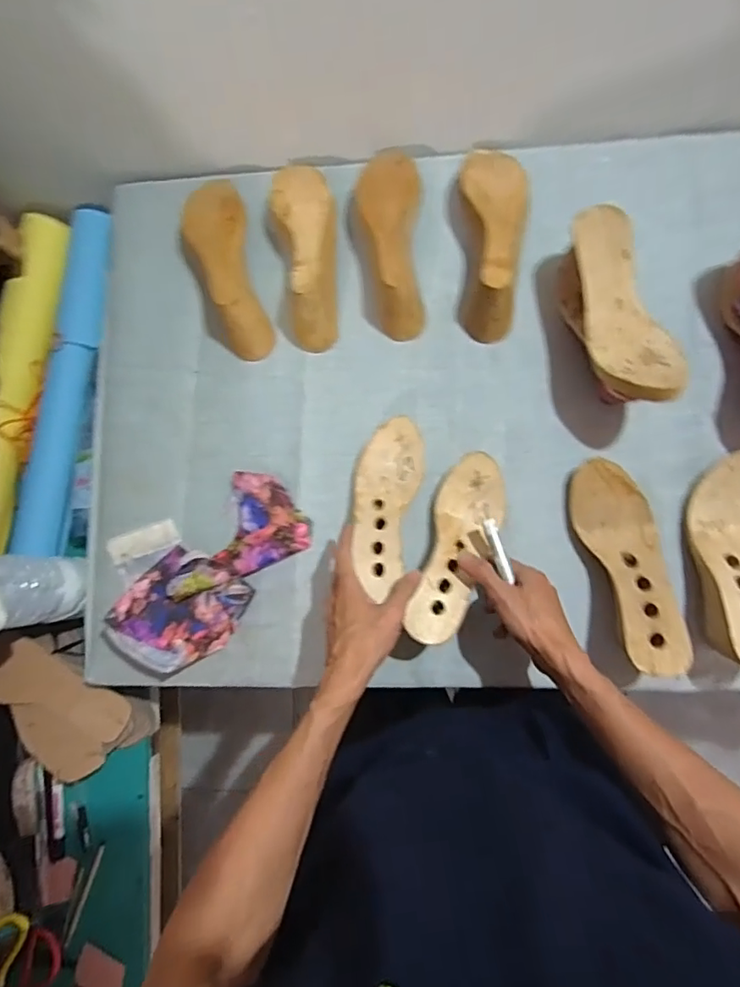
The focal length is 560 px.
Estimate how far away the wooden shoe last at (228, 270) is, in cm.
72.7
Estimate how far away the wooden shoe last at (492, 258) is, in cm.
68.8
